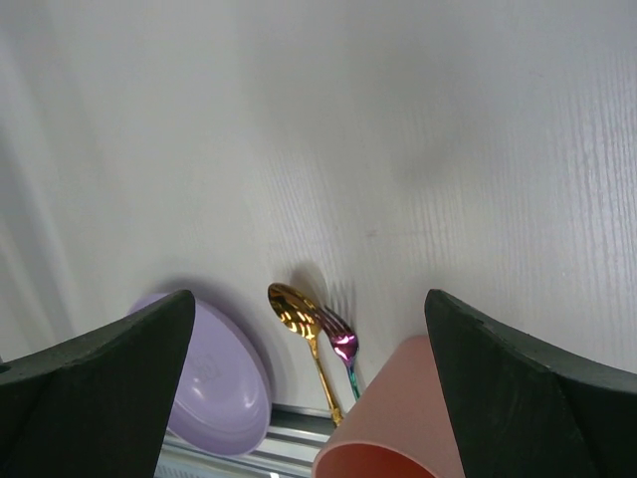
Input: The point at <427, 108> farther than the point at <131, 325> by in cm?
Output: 15.0
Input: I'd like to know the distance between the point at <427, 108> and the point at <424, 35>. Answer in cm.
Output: 4.3
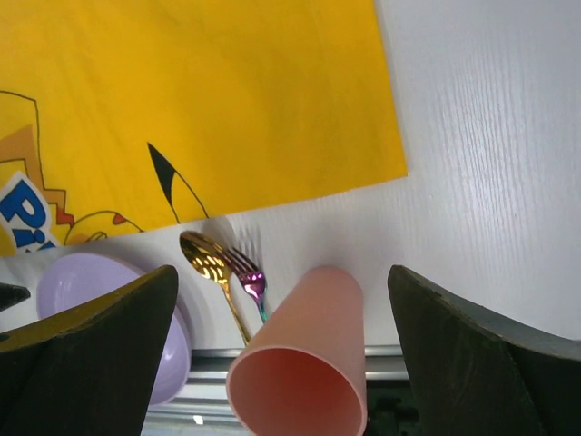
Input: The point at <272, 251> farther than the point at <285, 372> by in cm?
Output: 6.8
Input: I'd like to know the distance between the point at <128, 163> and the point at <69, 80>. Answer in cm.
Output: 9.0
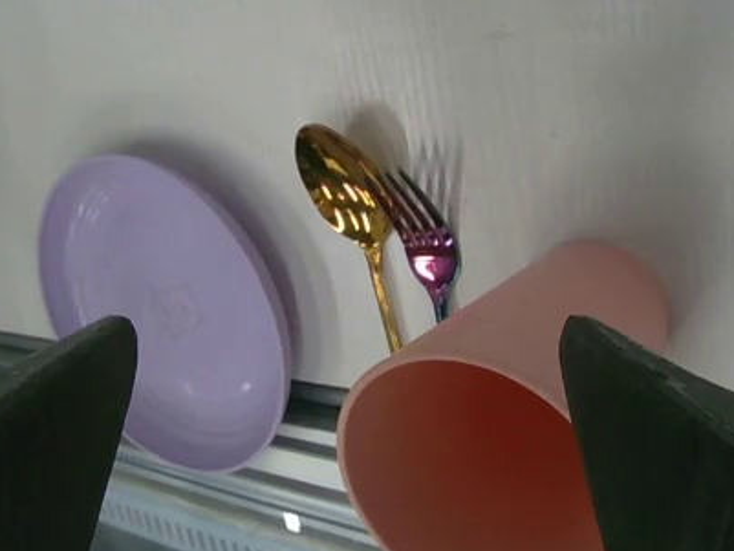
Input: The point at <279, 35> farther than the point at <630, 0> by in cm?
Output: 8.2
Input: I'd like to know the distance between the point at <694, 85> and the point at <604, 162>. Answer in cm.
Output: 4.2
